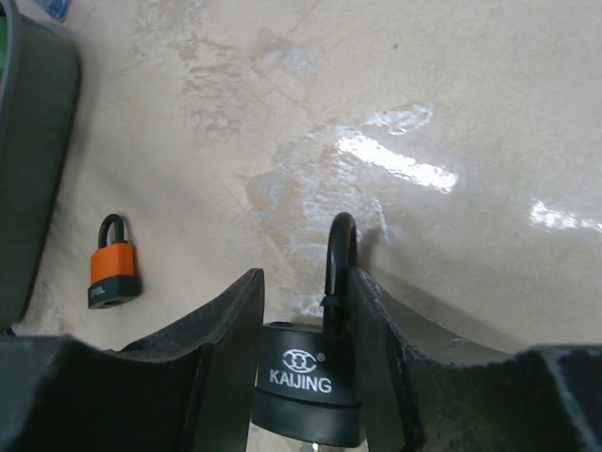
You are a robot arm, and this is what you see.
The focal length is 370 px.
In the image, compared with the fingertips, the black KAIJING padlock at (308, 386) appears lower.
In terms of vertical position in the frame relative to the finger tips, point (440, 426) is further down.
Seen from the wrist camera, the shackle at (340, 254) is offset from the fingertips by 14 millimeters to the right.
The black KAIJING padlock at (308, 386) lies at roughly 164 millimeters from the camera.
